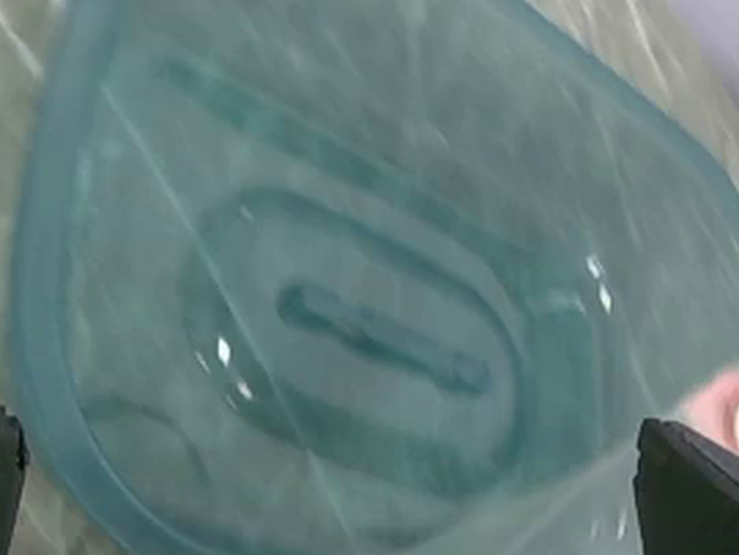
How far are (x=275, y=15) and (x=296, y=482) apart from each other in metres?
0.192

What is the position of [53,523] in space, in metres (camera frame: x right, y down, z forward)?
(-0.095, 0.074, 0.320)

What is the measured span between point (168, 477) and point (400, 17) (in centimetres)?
25.3

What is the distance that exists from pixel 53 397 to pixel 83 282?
0.133 ft

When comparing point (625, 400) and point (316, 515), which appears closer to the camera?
point (316, 515)

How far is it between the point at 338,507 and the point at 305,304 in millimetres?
78

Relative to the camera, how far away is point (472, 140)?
51.3 cm

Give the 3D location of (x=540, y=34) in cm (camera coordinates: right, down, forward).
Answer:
(9.2, -13.1, 58.2)

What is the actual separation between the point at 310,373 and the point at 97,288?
3.59 inches

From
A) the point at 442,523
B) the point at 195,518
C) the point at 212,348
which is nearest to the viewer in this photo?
the point at 195,518

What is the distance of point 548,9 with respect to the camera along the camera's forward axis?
59.4 centimetres

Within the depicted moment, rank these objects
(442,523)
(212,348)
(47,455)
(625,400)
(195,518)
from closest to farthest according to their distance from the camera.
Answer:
(47,455) → (195,518) → (212,348) → (442,523) → (625,400)

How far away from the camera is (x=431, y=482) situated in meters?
0.432

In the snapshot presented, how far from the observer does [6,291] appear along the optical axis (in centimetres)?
33.1

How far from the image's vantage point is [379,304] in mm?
440

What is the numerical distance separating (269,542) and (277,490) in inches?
0.75

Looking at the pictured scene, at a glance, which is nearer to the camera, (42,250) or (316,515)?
(42,250)

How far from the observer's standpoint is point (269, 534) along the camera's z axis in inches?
14.65

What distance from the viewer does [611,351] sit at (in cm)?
54.5

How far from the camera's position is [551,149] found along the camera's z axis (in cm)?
55.7

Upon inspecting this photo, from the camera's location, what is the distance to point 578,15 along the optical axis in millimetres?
617

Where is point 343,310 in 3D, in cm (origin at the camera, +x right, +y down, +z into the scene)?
(-1.0, 1.3, 42.5)

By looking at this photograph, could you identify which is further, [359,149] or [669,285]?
[669,285]
